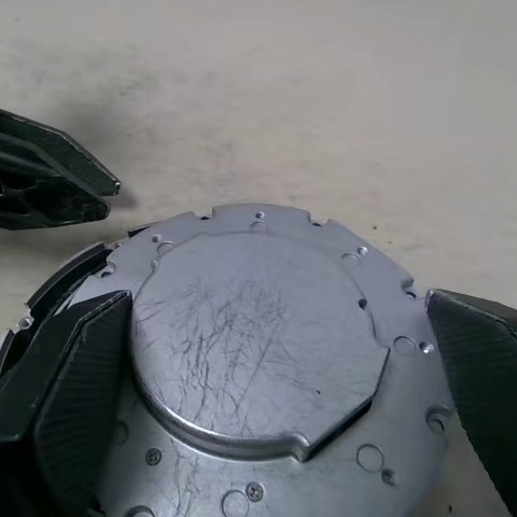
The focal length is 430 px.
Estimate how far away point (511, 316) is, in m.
0.07
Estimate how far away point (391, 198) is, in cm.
15.8
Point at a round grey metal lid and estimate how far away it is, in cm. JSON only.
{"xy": [284, 392], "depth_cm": 7.9}
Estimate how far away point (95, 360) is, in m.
0.07
